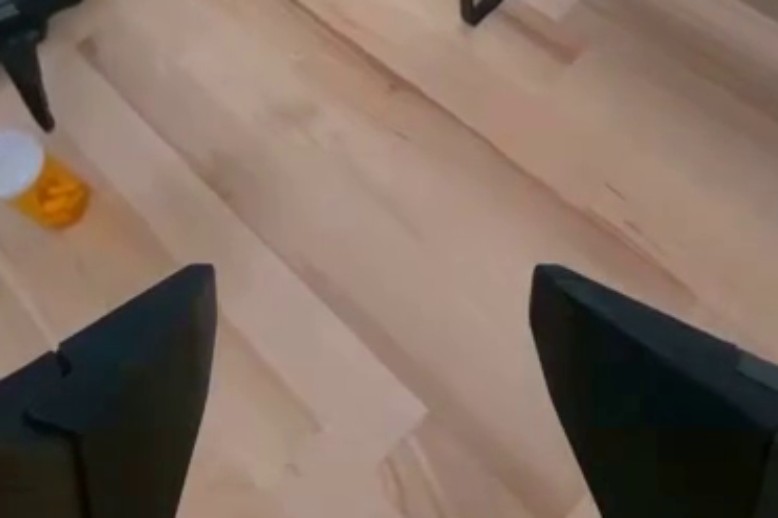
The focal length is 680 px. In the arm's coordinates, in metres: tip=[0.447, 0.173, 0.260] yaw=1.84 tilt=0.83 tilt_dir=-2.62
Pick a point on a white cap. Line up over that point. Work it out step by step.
White cap: pixel (9, 166)
Where the gripper would land: (476, 427)
Gap right in the picture ≈ -0.254 m
Gap up in the picture ≈ 0.146 m
Picture right, in the arm's axes = (cos(yaw), sin(yaw)) = (cos(1.84), sin(1.84)) = (-0.266, 0.964)
Picture up, in the arm's axes = (-sin(yaw), cos(yaw)) = (-0.964, -0.266)
Move = gap right × picture right + gap up × picture up = -0.254 × (-0.266, 0.964) + 0.146 × (-0.964, -0.266) = (-0.073, -0.284) m
Goal = tip + move = (0.447, 0.173) + (-0.073, -0.284) = (0.374, -0.111) m
Distance to move = √((-0.073)² + (-0.284)²) = 0.293 m
Lined up to begin with (within 0.02 m)? 0.293 ≥ 0.02, so no
